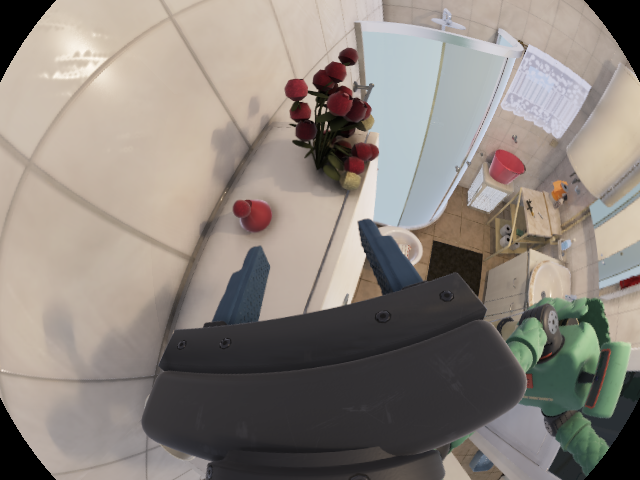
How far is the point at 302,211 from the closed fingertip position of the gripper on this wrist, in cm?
12.7

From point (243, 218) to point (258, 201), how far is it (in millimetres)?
29

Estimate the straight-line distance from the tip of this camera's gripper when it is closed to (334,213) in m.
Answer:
0.118

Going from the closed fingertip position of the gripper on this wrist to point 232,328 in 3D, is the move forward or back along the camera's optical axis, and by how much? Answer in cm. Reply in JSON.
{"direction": "back", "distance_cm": 8.7}

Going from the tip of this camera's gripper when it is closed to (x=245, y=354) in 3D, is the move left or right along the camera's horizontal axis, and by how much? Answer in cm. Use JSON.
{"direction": "left", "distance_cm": 1.6}

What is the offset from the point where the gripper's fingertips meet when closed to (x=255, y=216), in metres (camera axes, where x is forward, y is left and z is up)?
(0.102, 0.073, 0.032)

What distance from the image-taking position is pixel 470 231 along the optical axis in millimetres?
1985

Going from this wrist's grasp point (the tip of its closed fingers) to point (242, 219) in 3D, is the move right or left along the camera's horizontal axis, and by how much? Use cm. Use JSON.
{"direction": "left", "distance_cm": 9.2}

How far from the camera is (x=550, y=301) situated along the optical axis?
0.507m

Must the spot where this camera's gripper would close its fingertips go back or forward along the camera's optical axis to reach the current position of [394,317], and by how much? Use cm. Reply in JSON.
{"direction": "back", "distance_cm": 9.7}

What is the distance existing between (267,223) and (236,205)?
5.2 centimetres

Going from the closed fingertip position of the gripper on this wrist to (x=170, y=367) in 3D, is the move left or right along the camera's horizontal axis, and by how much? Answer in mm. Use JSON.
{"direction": "left", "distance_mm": 46}

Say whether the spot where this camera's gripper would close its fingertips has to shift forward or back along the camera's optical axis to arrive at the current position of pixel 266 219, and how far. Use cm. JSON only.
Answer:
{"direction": "forward", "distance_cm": 11.3}

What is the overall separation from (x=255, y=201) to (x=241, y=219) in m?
0.029

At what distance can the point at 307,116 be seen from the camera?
0.702 feet

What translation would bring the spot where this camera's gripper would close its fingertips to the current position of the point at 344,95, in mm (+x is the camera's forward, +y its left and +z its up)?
(16, -29, 138)

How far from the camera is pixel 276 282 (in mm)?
244

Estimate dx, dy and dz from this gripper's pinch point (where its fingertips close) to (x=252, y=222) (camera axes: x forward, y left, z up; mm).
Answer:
(105, 78, 25)

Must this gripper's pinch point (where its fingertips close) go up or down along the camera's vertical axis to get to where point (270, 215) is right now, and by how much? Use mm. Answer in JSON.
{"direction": "up", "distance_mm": 35}

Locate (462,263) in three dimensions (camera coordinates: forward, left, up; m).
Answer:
(1.887, -1.480, -0.244)
